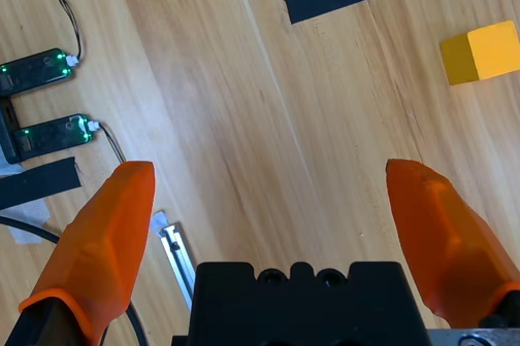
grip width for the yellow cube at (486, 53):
3.8 cm
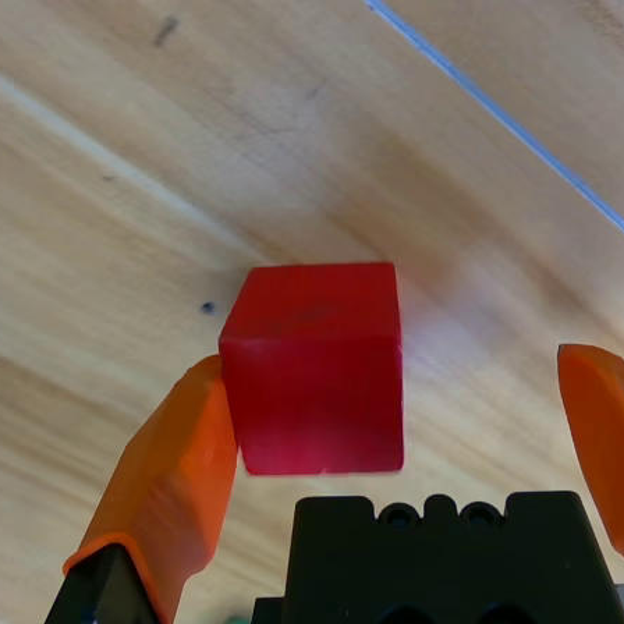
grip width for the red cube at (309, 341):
3.9 cm
